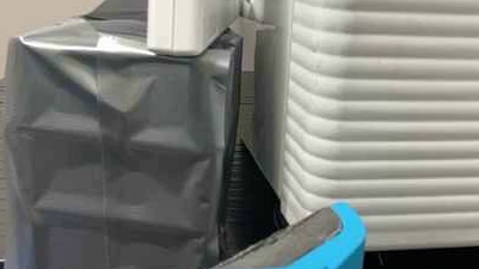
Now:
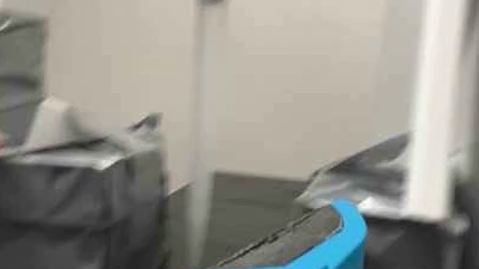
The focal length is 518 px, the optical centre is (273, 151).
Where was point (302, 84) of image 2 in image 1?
out of view
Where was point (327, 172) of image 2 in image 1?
[85, 18]
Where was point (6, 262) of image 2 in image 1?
out of view
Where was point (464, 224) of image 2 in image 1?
[230, 58]
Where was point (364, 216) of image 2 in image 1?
[104, 59]
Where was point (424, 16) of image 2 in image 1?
out of view
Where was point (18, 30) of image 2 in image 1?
out of view
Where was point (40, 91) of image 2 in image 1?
out of view
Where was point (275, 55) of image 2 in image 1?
out of view
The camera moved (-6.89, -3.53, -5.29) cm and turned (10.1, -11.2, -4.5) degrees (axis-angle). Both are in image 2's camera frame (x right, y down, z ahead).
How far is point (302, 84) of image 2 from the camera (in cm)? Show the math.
Match in image 1: out of view, so can't triangulate
Estimated depth ~ 79.4 cm
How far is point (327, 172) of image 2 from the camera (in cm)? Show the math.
Match in image 1: (85, 18)
Lens distortion: small
Without the rotation = (85, 18) rotated by (-10.1, 11.2, 4.5) degrees = (204, 107)
Disparity in x = 204 - 327 = -123 px
Pixels from centre = 204 - 273 = -69 px
Depth = (focal length * move right - pixels from centre * move ahead) / disparity = (518 * (-6.89) - (-69) * (-5.29)) / (-123) = (-3569.02 - 365.01) / (-123) = -3934.03 / (-123) = 32.0 cm
